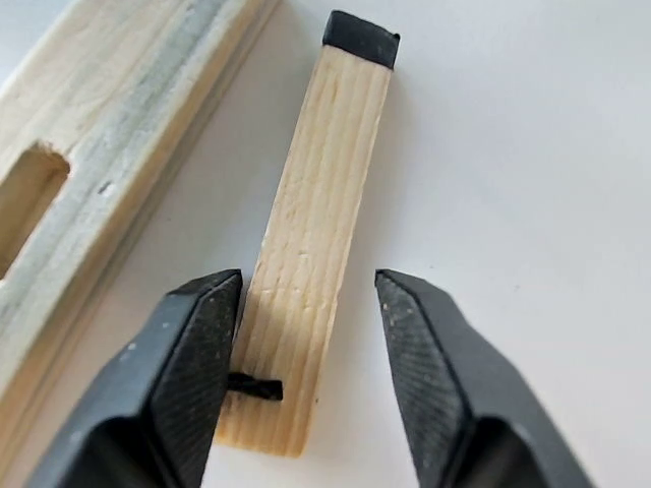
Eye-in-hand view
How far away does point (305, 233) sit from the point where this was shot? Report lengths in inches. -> 3.8 in.
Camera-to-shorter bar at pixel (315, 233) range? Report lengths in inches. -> 3.9 in.
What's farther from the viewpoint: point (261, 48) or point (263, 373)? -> Point (261, 48).
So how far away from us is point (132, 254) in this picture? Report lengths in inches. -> 3.8 in.
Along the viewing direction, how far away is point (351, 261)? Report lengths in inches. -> 4.3 in.
